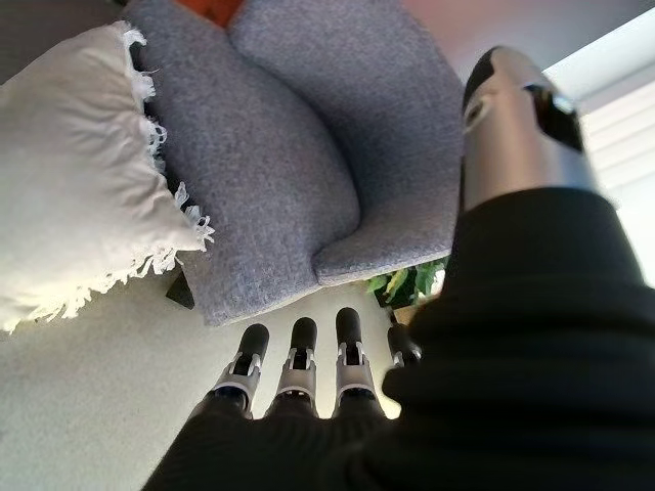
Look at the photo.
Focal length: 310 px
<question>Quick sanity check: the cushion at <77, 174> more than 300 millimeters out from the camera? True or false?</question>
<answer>true</answer>
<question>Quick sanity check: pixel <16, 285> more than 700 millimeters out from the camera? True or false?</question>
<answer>false</answer>
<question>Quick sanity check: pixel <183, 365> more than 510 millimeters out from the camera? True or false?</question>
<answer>true</answer>
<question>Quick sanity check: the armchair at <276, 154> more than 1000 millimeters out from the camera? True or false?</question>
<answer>false</answer>
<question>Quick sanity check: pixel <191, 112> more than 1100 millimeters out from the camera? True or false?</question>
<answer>false</answer>
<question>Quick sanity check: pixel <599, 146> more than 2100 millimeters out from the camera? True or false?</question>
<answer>false</answer>
